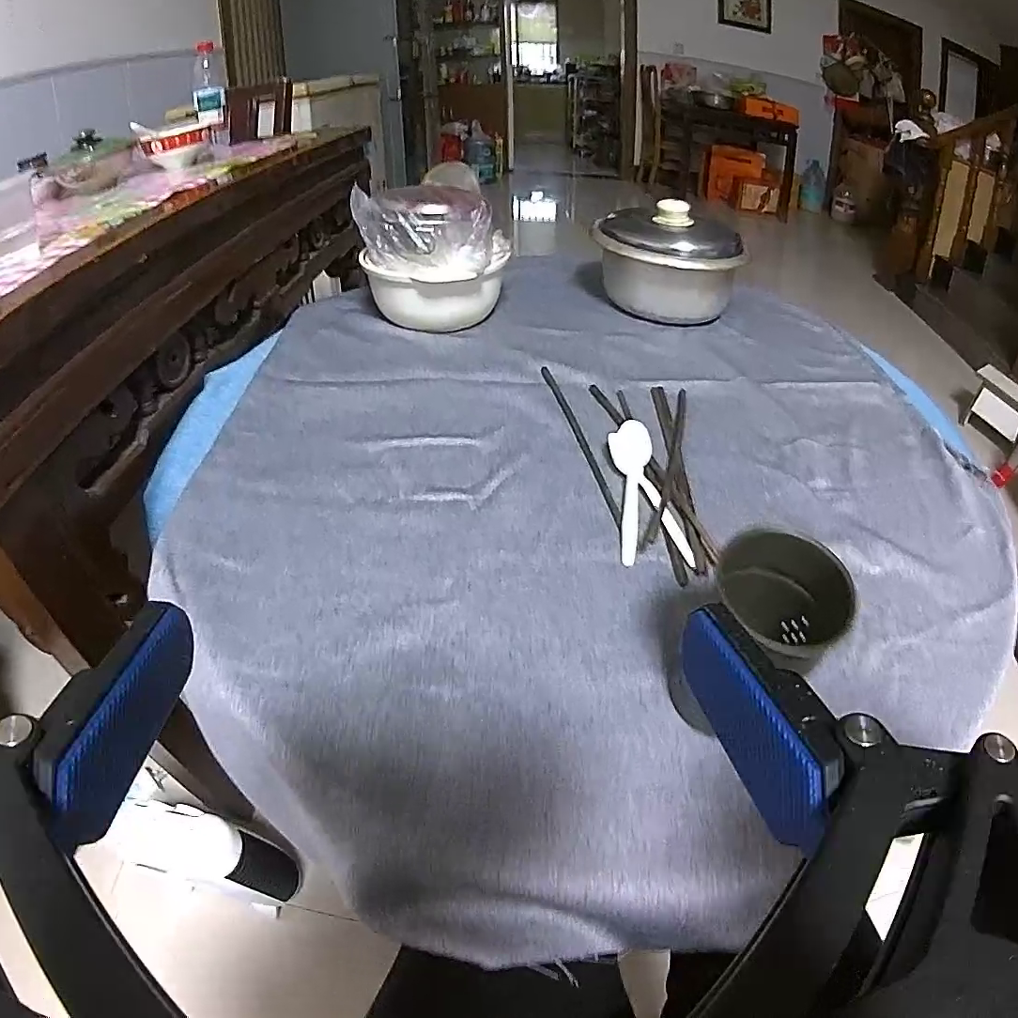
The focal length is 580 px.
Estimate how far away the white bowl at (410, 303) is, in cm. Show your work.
Physical size ≈ 15.8 cm
Opposite edges: (371, 291), (499, 291)
Size in pixels = 499 - 371 = 128 px
Distance = focal length * physical size / size in pixels = 580 * 15.8 / 128 = 71.6 cm
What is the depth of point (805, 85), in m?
3.401
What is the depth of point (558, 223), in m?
3.346
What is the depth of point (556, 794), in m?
0.263
